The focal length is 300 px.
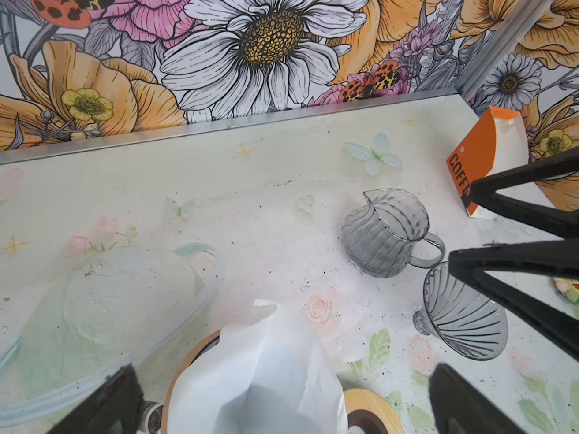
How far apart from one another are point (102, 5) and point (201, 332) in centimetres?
37.9

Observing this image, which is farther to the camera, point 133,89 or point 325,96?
point 325,96

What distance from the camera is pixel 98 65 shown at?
1.300 feet

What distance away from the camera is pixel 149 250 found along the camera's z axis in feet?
1.291

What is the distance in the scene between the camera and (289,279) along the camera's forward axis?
417 mm

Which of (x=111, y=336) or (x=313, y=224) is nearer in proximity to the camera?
(x=111, y=336)

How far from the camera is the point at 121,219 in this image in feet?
1.331

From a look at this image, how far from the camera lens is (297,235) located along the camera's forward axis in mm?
454

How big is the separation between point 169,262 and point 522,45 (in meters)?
0.839

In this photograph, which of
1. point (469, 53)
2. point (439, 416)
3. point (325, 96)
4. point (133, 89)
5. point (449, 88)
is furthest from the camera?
point (449, 88)

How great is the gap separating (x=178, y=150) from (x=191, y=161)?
28 mm

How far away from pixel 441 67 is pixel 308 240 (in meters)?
0.554

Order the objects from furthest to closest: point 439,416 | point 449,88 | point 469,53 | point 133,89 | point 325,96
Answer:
point 449,88
point 469,53
point 325,96
point 133,89
point 439,416

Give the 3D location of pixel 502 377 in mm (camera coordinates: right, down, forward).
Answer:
(296, 209, 417)

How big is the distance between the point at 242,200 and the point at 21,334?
0.296 meters

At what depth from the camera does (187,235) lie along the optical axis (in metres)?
0.415

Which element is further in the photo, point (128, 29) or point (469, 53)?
point (469, 53)

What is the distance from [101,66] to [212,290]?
319mm

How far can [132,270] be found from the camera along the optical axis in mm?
377

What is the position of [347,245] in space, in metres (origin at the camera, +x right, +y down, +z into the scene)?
(0.084, 0.039, 0.439)

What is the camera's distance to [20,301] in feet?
1.097

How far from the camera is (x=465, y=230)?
53.3cm

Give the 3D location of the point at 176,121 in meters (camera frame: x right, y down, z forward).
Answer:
(-0.199, -0.157, 0.519)
